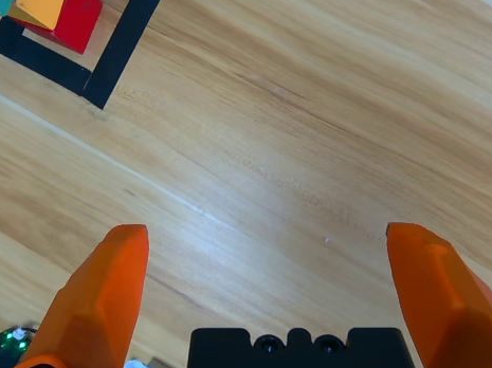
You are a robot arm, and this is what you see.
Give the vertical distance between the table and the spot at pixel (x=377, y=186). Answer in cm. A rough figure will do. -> 0
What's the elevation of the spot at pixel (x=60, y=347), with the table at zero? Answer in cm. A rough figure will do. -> 21
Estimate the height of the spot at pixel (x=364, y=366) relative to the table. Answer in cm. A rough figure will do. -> 22
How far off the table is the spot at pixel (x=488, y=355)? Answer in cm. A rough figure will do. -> 20
